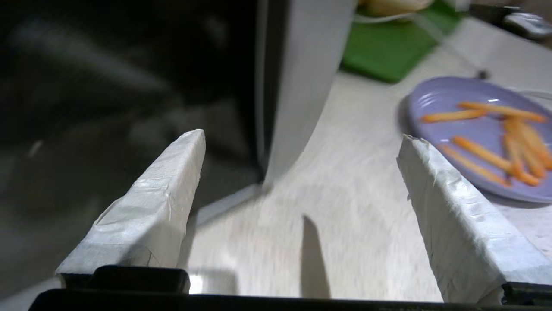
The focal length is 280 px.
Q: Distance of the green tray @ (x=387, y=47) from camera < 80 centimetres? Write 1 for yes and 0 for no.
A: 1
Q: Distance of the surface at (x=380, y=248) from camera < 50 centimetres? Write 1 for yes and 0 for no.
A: 1
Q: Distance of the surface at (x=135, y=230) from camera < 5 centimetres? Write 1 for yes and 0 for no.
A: 0
